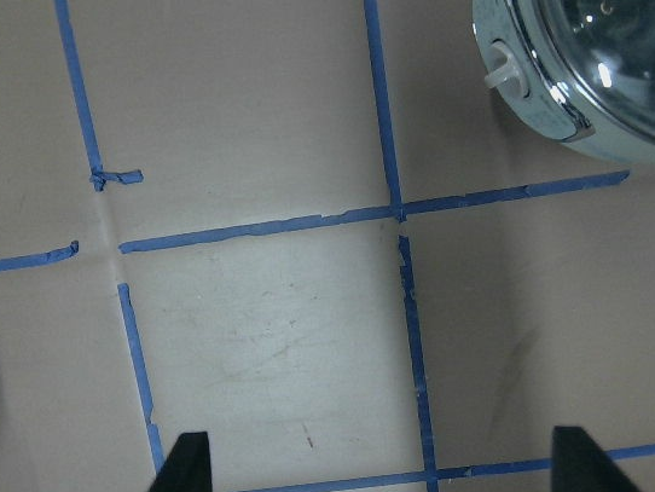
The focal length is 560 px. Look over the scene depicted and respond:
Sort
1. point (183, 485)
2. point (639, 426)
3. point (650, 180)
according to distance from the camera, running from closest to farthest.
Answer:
point (183, 485)
point (650, 180)
point (639, 426)

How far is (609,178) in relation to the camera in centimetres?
43.9

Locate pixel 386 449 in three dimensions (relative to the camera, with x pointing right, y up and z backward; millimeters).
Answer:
(51, -178, -490)

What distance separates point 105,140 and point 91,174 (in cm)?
3.1

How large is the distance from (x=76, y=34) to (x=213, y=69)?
11.1 centimetres

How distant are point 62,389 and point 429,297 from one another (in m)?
0.331

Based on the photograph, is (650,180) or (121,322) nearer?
(650,180)

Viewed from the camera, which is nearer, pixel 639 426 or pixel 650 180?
pixel 650 180

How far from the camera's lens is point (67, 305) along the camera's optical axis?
1.582ft

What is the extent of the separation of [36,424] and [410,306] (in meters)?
0.349

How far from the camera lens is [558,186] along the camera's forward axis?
1.449 ft

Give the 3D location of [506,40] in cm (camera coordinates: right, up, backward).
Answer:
(10.6, 12.2, -32.8)

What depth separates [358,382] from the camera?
481 millimetres

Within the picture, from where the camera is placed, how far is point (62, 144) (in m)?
0.457

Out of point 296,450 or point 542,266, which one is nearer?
point 542,266

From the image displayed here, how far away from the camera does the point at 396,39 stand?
1.404ft

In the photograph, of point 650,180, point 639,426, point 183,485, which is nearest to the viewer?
point 183,485

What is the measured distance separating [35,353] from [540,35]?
466 mm

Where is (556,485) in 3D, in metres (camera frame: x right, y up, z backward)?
(0.059, -0.062, -0.143)

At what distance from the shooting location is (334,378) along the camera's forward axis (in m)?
0.481

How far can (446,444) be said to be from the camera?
48.7 centimetres

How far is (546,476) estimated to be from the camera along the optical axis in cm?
48.8

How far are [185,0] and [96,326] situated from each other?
27.9 cm
